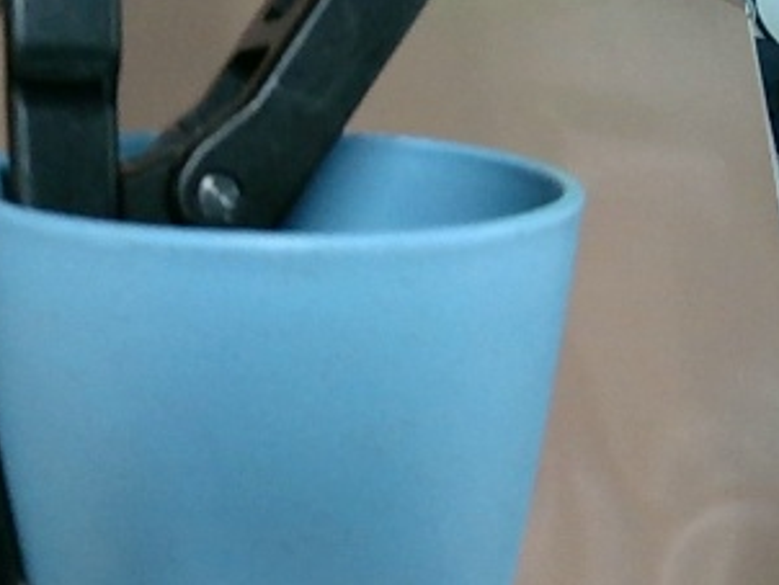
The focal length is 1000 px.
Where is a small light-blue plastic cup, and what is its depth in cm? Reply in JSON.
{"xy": [272, 434], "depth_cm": 10.9}
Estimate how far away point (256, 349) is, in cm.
10.5
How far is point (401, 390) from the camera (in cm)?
11.0
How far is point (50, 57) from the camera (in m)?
0.112
